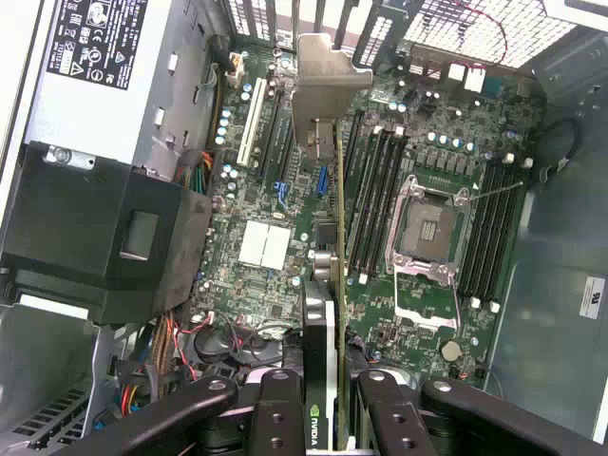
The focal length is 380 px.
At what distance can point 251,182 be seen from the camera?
386 mm

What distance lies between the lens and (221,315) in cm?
38.4

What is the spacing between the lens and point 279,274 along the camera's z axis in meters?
0.39

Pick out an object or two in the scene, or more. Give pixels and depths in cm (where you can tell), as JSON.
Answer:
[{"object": "gpu", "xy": [331, 285]}, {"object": "processor socket", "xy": [423, 229], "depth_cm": 39.1}, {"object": "bracket", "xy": [318, 85]}, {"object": "green motherboard", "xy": [267, 191], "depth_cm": 38.6}]

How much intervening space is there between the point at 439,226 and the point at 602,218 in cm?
13.8

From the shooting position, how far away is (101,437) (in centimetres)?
7.5

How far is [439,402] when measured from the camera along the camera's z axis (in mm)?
93

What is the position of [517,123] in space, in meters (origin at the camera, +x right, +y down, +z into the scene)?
(0.226, -0.114, 0.391)

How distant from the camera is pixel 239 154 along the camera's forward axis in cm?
38.3

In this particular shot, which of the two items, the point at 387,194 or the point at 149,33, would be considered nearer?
the point at 149,33

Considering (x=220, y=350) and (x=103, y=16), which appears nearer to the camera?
(x=103, y=16)

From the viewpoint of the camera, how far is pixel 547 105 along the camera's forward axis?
0.38 metres

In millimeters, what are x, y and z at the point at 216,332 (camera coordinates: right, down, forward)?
(-89, 103, 384)

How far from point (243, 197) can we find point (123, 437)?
0.32m

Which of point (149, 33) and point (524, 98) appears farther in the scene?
point (524, 98)

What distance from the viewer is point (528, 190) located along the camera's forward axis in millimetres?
385

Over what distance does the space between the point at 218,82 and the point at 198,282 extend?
207mm
